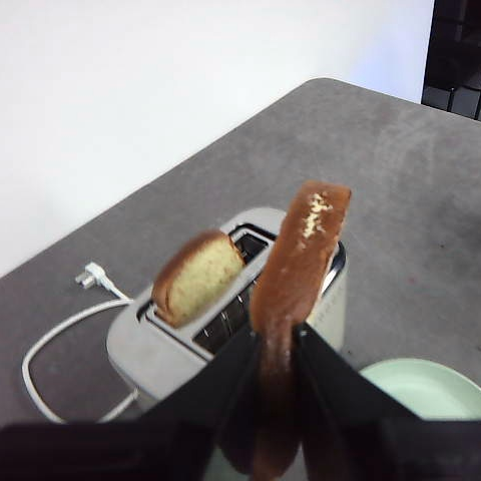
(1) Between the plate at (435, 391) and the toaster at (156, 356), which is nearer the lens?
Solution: toaster
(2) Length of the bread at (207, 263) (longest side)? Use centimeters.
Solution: 10.3
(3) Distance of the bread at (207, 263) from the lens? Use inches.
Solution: 17.9
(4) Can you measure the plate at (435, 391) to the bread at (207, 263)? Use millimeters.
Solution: 315
